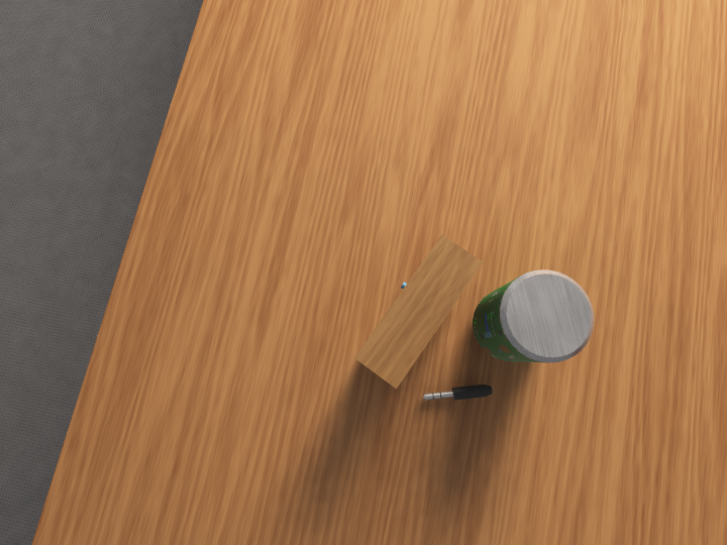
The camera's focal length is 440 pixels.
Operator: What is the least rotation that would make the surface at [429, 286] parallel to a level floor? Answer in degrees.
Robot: 0
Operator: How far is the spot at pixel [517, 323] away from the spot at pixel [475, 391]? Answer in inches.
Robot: 4.5
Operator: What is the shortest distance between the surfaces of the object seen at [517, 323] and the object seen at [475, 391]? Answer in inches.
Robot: 1.1
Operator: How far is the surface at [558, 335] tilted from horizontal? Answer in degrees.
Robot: 0
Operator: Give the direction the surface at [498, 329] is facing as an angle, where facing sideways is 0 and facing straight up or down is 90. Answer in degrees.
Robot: 1
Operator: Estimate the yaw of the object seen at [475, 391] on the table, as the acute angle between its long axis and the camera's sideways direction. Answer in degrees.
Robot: 6
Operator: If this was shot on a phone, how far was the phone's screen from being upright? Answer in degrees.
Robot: 79
